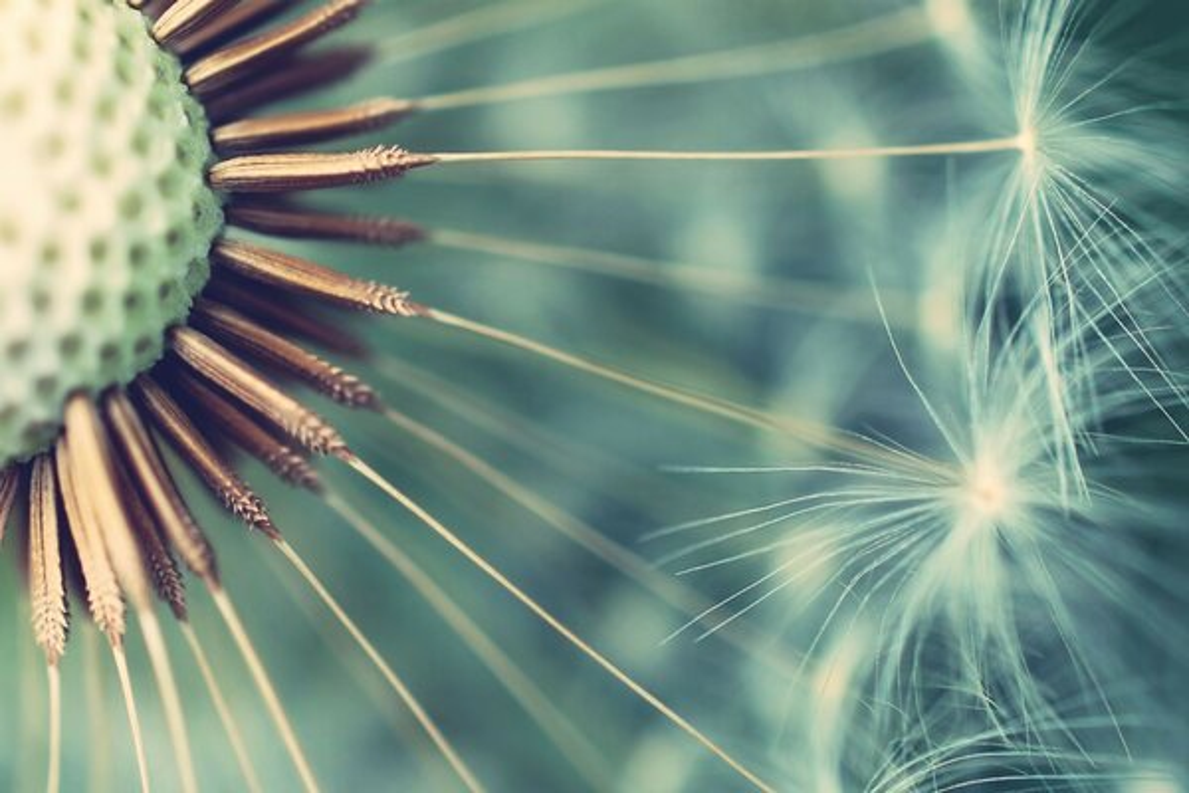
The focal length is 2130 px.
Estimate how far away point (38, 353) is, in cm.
3.3
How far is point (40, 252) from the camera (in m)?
0.033
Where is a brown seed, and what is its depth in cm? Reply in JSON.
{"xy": [314, 169], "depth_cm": 3.5}
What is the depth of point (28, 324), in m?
0.033
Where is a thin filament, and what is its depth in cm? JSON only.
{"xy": [734, 155], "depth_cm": 3.7}
